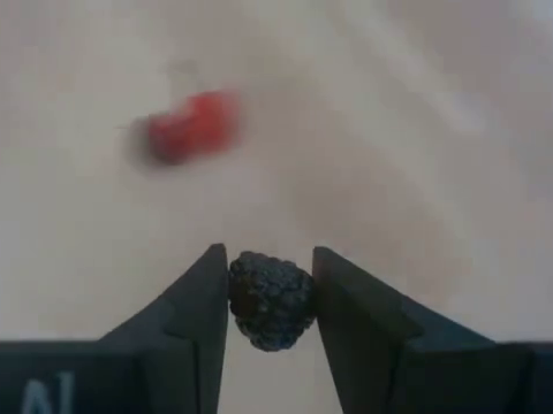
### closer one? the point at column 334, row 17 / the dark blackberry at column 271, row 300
the dark blackberry at column 271, row 300

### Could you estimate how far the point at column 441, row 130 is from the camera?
approximately 19.4 centimetres

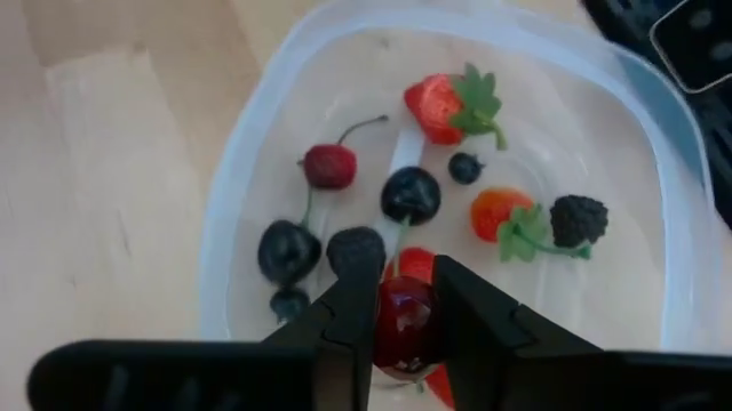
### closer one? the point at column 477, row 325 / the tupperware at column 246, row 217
the point at column 477, row 325

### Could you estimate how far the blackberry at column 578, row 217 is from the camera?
approximately 14.6 centimetres

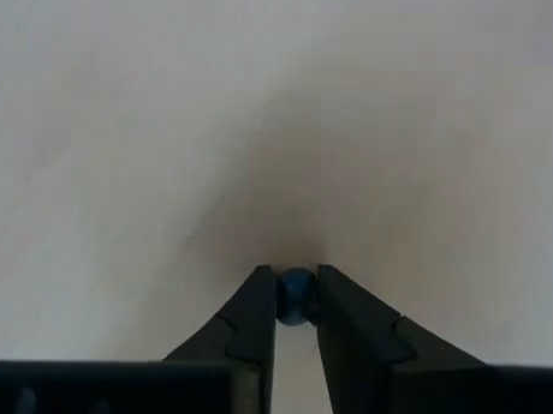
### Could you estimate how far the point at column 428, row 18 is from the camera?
approximately 10.0 centimetres

